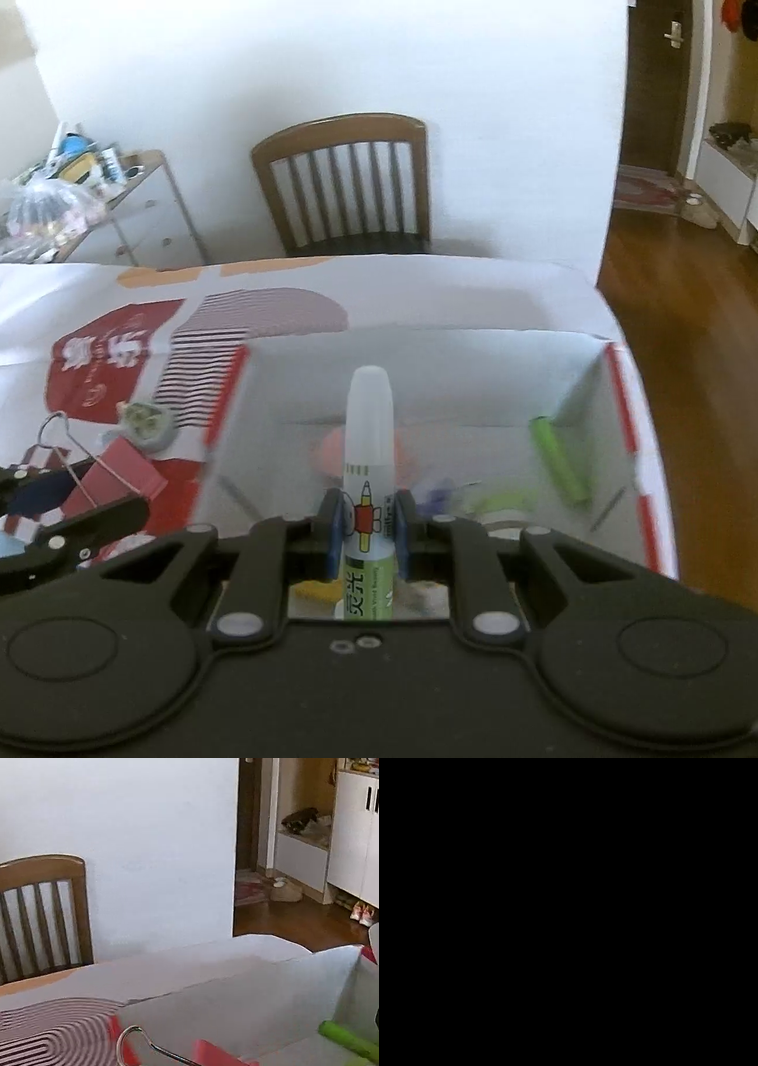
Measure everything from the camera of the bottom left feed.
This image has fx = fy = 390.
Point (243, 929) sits 2.4 meters from the camera.
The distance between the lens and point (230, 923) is 1.5 meters.
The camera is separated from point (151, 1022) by 0.3 meters.
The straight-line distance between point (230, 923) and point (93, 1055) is 1.1 meters.
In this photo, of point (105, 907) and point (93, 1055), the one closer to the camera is point (93, 1055).
